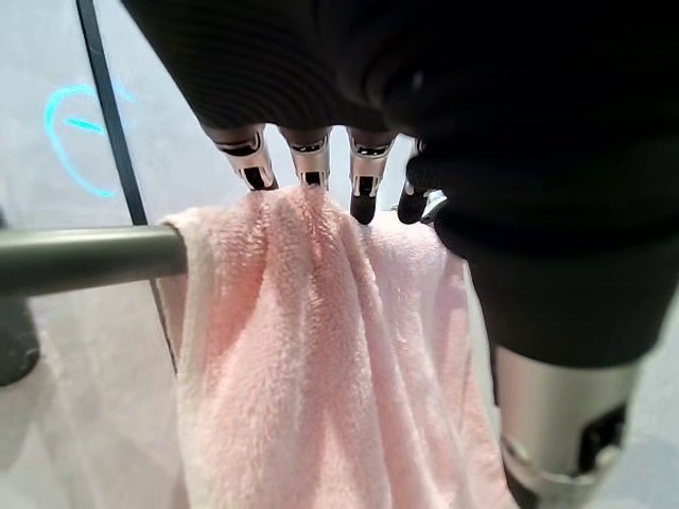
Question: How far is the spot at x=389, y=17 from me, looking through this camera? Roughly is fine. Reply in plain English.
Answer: Approximately 5 centimetres.

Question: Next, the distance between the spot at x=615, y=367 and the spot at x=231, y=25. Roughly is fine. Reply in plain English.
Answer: The distance is about 11 centimetres.

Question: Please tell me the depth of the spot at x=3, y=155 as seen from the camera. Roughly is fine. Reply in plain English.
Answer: Its depth is about 17 centimetres.

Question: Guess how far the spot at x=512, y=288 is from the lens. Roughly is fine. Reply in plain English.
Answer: It's roughly 8 centimetres from the lens.

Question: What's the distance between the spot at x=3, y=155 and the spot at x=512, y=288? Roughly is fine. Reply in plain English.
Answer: roughly 25 centimetres

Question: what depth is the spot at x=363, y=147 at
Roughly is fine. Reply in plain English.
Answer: The camera is 13 centimetres from the spot at x=363, y=147.

